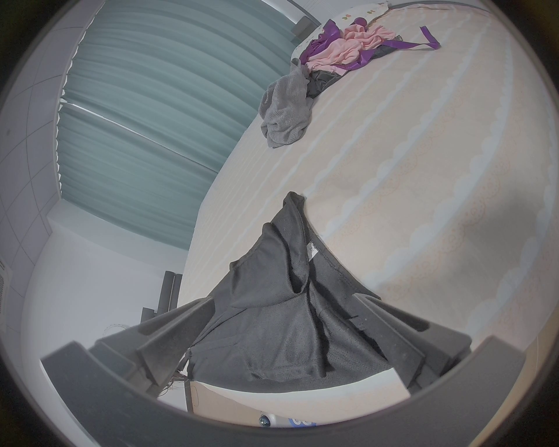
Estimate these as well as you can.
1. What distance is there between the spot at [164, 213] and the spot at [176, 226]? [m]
0.279 metres.
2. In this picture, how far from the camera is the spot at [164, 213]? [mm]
1780 millimetres.
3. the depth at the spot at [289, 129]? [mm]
287 millimetres.
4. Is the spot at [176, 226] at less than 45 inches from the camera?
No.
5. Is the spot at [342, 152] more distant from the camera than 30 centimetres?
No.
